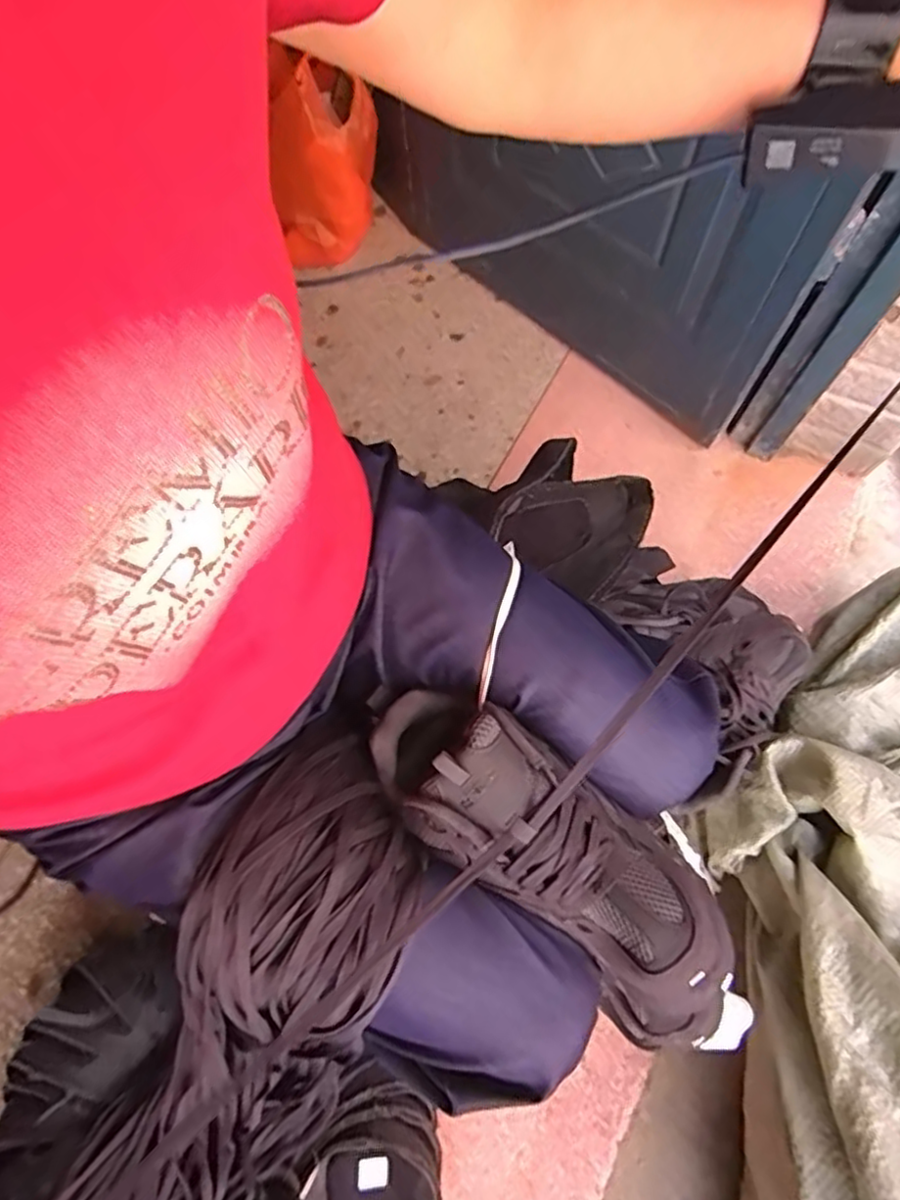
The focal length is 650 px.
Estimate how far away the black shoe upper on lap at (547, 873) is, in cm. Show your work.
Opposite edges: (387, 706), (719, 1019)
True size ≈ 29.3 cm
Size in the image = √((719 − 387)² + (1019 − 706)²) = 456 px
Distance from the camera = focal length × true size ÷ size in the image = 650 × 29.3 ÷ 456 = 41.8 cm
